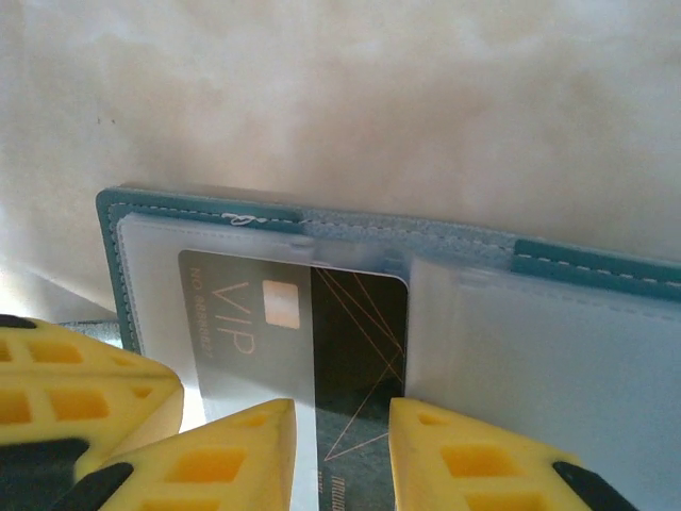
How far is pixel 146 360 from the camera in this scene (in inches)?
4.12

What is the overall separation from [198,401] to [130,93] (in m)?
0.081

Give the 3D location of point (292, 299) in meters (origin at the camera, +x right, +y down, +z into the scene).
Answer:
(-0.011, 0.009, 0.093)

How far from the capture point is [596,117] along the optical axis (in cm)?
6.6

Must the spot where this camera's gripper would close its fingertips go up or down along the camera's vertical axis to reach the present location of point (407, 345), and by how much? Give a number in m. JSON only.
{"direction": "up", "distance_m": 0.018}

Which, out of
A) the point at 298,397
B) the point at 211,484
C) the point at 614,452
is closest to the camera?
the point at 211,484

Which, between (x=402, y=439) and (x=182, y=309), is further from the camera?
(x=182, y=309)

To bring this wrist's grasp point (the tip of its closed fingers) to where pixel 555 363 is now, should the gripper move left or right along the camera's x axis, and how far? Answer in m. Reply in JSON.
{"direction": "right", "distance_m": 0.040}

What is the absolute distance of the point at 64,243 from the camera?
12.3cm

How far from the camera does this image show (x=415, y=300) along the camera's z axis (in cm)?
8.3

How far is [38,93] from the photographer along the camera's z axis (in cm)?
10.5

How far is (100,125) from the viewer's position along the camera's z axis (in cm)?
10.2

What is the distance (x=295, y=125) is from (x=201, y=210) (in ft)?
0.099

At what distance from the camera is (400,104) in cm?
7.6

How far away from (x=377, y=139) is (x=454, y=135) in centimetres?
1.4

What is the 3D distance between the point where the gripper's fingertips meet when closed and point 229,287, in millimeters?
40

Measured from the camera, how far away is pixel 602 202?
7.0 cm

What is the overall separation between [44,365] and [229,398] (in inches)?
1.73

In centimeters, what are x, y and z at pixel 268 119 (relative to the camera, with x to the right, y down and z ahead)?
(-1.5, -2.9, 8.6)

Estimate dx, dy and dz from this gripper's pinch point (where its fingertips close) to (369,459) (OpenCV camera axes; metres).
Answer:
(0.007, 0.015, 0.012)

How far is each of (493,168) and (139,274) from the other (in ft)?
0.290

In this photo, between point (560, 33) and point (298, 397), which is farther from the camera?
point (298, 397)

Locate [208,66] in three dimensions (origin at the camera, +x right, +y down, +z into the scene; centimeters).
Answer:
(-2.7, -4.0, 8.6)

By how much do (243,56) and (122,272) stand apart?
6.5cm

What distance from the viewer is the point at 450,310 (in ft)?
0.265

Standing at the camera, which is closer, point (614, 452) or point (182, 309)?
point (614, 452)

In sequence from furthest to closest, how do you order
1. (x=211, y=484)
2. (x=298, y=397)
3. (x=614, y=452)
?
1. (x=298, y=397)
2. (x=614, y=452)
3. (x=211, y=484)
